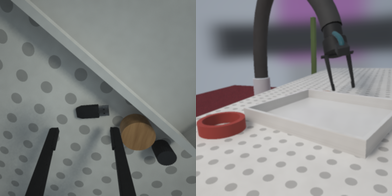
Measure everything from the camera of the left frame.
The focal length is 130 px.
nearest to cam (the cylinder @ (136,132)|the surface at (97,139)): cylinder @ (136,132)
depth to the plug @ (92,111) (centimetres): 14.7
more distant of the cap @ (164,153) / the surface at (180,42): cap @ (164,153)
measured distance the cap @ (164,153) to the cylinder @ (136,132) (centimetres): 4.0
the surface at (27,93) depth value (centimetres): 15.4
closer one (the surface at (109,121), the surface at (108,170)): surface at (109,121)
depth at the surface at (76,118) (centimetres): 16.0
